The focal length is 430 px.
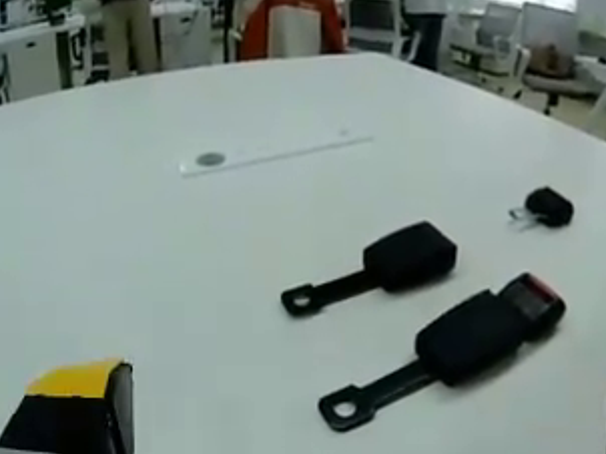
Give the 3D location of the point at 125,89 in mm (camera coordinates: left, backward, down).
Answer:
(425, -901, -306)

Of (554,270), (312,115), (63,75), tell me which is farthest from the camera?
(63,75)

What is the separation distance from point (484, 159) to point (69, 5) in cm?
346.7

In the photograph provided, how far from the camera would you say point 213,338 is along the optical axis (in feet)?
1.02

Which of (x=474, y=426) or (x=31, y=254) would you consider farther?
(x=31, y=254)

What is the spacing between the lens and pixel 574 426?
0.22 metres

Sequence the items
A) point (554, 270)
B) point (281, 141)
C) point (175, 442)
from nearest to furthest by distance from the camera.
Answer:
point (175, 442) → point (554, 270) → point (281, 141)

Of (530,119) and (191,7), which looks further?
(191,7)

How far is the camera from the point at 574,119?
232.5 cm

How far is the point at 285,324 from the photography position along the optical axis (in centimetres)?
32.4

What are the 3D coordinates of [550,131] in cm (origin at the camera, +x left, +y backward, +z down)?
(-47.5, -70.8, -17.8)

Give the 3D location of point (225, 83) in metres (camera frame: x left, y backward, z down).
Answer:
(0.182, -0.921, -0.320)

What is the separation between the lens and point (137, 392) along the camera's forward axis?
264mm

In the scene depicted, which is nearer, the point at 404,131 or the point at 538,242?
the point at 538,242

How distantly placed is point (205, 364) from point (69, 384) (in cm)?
20.5

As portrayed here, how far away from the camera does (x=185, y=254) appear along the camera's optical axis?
1.301 ft

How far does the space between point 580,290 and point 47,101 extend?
1.06 m

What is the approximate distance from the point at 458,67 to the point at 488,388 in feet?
12.39

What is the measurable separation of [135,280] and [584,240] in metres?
0.47

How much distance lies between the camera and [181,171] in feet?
1.78

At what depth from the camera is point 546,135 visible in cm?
68.3

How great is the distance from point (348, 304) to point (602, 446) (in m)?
0.23

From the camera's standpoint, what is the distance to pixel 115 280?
36.1 centimetres
